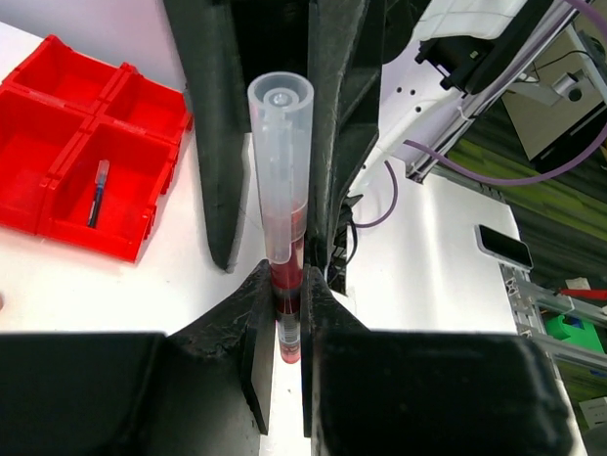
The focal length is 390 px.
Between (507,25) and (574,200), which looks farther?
(574,200)

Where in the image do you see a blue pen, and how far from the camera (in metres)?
[99,193], 0.559 metres

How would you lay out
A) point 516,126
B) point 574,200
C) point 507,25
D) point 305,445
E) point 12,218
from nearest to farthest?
point 305,445, point 507,25, point 12,218, point 574,200, point 516,126

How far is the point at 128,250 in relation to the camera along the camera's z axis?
497 mm

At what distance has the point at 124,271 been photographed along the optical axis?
517 mm

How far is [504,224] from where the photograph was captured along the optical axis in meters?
0.95

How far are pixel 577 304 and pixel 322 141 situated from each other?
97.7 centimetres

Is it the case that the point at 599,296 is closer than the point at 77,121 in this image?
No

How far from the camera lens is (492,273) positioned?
0.82m

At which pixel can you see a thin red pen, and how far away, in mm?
(282, 275), 118 mm

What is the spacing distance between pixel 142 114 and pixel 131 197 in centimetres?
18.8

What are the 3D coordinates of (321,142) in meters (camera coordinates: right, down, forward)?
(0.005, -0.023, 0.102)

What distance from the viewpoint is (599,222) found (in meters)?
3.22

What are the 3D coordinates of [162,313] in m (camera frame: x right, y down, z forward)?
(-0.186, 0.113, 0.505)

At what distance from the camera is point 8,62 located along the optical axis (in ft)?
2.09

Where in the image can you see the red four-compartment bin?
(51,158)

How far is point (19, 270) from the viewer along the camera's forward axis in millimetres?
466

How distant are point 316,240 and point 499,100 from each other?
4442mm

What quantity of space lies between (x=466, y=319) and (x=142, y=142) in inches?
25.22

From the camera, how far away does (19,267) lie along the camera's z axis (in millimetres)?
468
